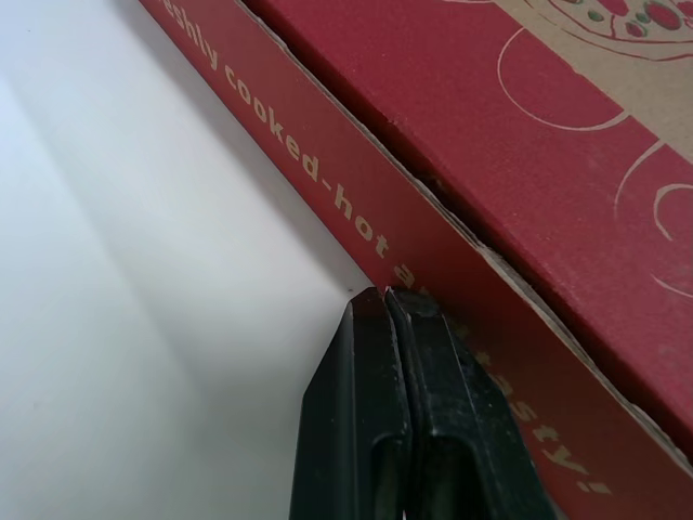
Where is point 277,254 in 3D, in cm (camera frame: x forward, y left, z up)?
(11.6, 1.9, 0.2)

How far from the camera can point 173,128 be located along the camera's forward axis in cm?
13.1

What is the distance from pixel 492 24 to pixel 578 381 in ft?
0.249

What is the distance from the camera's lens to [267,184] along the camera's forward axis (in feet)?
0.409

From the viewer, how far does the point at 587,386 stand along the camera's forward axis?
65 mm

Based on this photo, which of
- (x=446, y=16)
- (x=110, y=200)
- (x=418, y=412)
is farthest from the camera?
(x=110, y=200)

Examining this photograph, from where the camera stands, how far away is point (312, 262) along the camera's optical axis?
0.116 m

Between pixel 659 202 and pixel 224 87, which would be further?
pixel 224 87

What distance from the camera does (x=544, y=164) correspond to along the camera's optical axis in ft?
0.246

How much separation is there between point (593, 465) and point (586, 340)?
2.6cm

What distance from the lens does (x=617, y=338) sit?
0.202 ft

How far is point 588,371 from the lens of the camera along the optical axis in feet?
0.206

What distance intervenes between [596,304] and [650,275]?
12 millimetres

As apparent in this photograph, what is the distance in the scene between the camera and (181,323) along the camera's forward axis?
105 mm

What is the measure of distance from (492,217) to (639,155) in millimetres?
36

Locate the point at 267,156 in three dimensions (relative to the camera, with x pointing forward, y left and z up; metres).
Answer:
(0.128, 0.024, 0.031)

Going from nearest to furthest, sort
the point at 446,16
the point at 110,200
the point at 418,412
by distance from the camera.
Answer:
the point at 418,412 → the point at 446,16 → the point at 110,200

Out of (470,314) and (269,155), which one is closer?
(470,314)

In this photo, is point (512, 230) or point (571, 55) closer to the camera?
point (512, 230)

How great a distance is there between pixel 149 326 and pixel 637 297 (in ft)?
0.335

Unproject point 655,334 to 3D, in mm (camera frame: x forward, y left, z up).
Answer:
(63, -46, -11)

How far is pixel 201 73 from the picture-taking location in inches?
5.52
